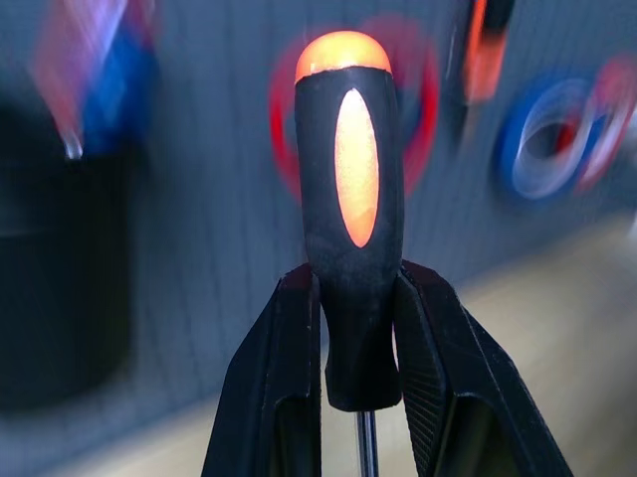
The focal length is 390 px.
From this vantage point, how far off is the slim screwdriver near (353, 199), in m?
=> around 0.087m
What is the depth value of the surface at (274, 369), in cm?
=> around 6.4cm
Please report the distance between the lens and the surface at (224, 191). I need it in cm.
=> around 27.5cm
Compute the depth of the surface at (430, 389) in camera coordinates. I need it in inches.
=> around 2.6in
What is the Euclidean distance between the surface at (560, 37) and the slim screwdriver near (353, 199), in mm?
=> around 404mm
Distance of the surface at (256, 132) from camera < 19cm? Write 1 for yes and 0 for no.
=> 0
